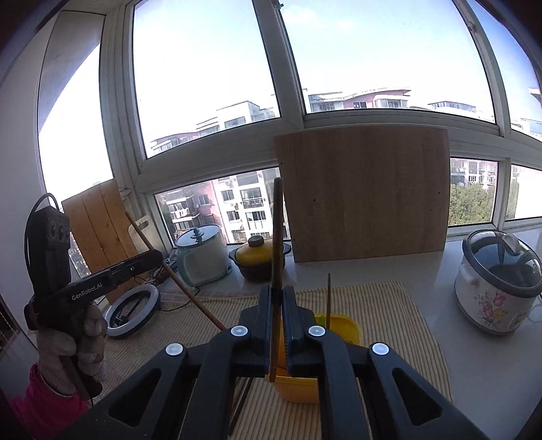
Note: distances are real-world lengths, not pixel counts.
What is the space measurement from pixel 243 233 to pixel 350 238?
1.370ft

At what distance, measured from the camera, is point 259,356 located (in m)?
0.069

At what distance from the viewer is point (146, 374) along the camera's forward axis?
0.050 m

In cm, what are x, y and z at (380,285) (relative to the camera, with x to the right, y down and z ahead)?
(28.6, 13.1, 48.8)

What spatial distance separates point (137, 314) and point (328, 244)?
2.154 feet

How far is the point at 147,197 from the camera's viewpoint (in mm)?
791

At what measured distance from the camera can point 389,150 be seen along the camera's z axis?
1.596ft

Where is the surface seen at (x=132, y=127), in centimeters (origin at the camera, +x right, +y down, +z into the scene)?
(-57.9, -44.9, 63.1)

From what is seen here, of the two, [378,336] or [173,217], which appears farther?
[173,217]

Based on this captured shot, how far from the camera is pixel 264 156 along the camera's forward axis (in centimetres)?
60.9

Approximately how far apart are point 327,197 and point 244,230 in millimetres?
372

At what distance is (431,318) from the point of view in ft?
1.150

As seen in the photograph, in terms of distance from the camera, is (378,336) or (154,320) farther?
(154,320)

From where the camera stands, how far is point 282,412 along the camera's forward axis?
0.855 ft

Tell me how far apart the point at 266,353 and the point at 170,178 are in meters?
0.792

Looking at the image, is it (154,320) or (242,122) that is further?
(242,122)

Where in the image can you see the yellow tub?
(342, 327)

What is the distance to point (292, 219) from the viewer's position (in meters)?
0.638
